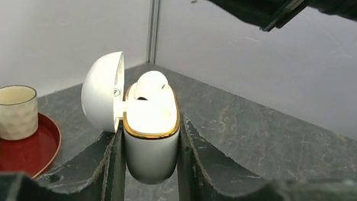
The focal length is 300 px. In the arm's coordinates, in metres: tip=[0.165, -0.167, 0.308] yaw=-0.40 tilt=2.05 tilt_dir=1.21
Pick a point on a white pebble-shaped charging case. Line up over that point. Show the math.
White pebble-shaped charging case: pixel (151, 129)
Going straight down, the gripper lands at: (153, 122)
Error right in the image: about -0.001 m
Error up in the image: about -0.028 m
Image right, in the arm's axes = (cos(yaw), sin(yaw)) = (cos(-0.40), sin(-0.40)) = (0.921, -0.389)
Image up, in the arm's axes = (-sin(yaw), cos(yaw)) = (0.389, 0.921)
Move = error right * image right + error up * image up = -0.001 * (0.921, -0.389) + (-0.028) * (0.389, 0.921) = (-0.012, -0.025) m
Target = tip + move = (0.165, -0.167) + (-0.012, -0.025) = (0.153, -0.192) m
Length of the move = sqrt((-0.012)^2 + (-0.025)^2) = 0.028 m
Lined up already (within 0.02 m)? 0.028 >= 0.02, so no
